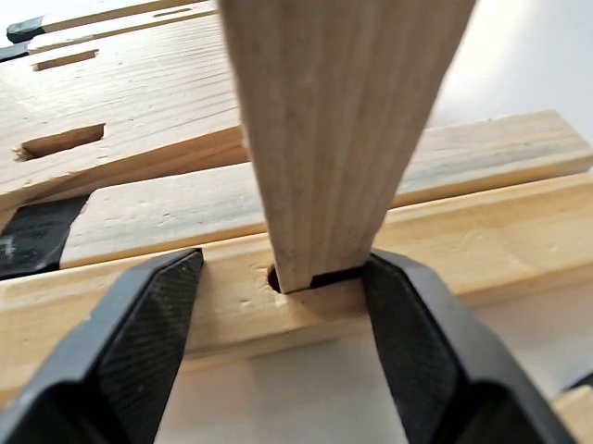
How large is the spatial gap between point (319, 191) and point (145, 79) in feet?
0.541

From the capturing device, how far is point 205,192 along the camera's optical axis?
0.113 meters

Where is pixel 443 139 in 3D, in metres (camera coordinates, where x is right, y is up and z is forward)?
(0.071, 0.046, 0.129)

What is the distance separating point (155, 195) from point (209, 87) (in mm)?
78

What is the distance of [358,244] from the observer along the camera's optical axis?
0.073 meters

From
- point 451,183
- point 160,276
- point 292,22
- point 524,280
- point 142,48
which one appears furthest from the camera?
point 142,48

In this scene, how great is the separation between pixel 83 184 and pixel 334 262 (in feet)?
0.387

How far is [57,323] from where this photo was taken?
0.280 feet

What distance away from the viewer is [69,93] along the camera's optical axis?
6.29 inches

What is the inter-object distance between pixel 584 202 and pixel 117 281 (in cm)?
15.6

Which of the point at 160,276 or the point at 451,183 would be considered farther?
the point at 451,183

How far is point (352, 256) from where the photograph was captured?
7.9 cm

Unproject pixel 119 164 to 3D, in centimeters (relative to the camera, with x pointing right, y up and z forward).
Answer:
(-7.6, 3.3, 12.7)

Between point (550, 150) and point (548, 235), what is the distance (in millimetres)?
48

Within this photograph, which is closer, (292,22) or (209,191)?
(292,22)

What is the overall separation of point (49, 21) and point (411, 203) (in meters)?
0.333

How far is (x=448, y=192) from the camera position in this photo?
111 mm

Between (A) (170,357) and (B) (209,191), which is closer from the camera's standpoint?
(A) (170,357)

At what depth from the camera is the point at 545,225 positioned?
0.325 ft

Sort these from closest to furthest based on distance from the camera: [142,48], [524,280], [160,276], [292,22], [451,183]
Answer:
1. [292,22]
2. [160,276]
3. [524,280]
4. [451,183]
5. [142,48]

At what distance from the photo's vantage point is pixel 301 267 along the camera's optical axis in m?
0.077

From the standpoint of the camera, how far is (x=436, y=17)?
0.109 ft

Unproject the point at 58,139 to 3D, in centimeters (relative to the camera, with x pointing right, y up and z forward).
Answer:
(-11.4, 4.9, 13.9)
